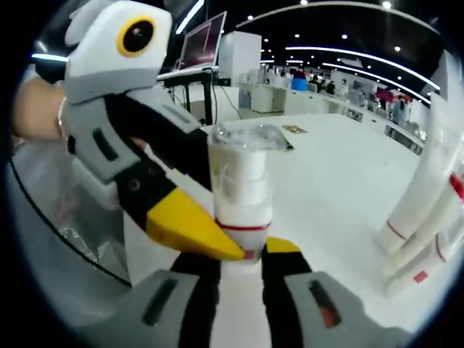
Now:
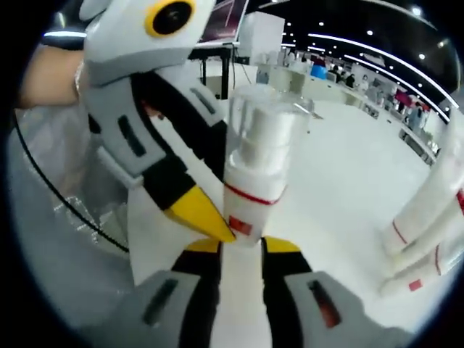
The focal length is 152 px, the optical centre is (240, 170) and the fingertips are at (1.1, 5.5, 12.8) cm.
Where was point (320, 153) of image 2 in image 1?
[306, 167]
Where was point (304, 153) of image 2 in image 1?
[291, 169]
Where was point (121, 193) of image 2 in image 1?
[115, 226]
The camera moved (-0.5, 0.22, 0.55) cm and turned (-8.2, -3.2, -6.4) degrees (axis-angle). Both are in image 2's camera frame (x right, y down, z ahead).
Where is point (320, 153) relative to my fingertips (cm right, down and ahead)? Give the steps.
Match in image 1: (306, 167)
Lens distortion: small
Corrected for the turn = (306, 167) rotated by (8.2, 3.2, 6.4) degrees = (318, 153)
Shift in x = 318 − 320 = -2 px, too small to triangulate
Depth ≈ 24.4 cm
Right of the camera ≈ 14.3 cm
Down from the camera ≈ -3.0 cm
From the fingertips = (right, down, depth) − fingertips = (14.3, -3.0, 24.4) − (1.1, 5.5, 12.8) = (13.2, -8.5, 11.6) cm
Between the fingers? no
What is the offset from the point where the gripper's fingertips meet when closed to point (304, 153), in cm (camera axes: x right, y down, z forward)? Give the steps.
Match in image 1: (291, 169)
Lens distortion: small
Corrected for the turn = (291, 169) rotated by (8.2, 3.2, 6.4) degrees = (302, 153)
Shift in x = 302 − 304 = -2 px, too small to triangulate
Depth ≈ 23.9 cm
Right of the camera ≈ 10.9 cm
Down from the camera ≈ -2.8 cm
From the fingertips = (right, down, depth) − fingertips = (10.9, -2.8, 23.9) − (1.1, 5.5, 12.8) = (9.8, -8.3, 11.1) cm
Between the fingers? no
